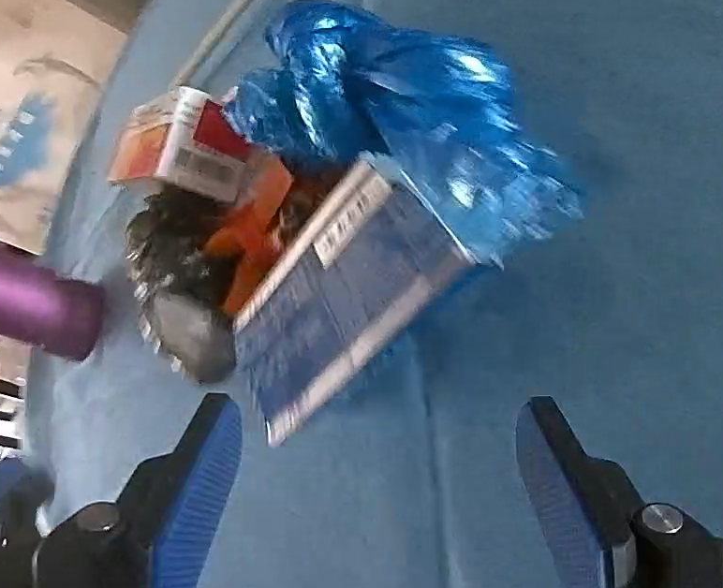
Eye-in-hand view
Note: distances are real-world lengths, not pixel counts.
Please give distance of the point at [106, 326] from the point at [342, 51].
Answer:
About 28.2 cm.
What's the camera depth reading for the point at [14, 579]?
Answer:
Looks like 7.3 cm.
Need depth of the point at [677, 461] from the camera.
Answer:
The point at [677, 461] sits about 12.6 cm away.
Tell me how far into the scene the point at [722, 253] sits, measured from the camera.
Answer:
Maybe 13.1 cm.
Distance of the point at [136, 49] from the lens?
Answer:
I'd say 55.4 cm.
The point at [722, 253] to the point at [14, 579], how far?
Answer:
Close to 17.3 cm.
